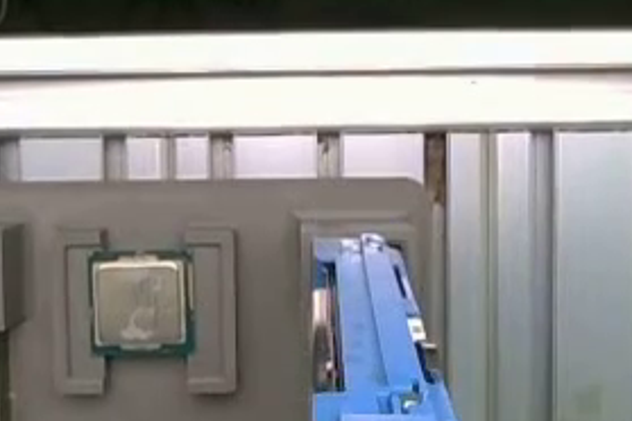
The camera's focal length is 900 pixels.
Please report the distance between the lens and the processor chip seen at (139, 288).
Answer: 31.6 cm
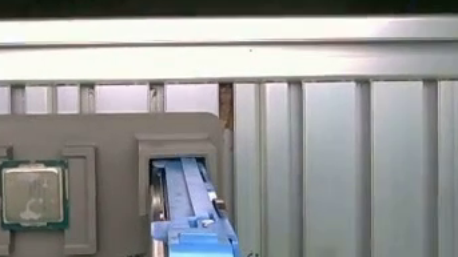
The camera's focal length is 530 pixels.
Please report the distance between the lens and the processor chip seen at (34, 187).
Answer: 28.3 cm
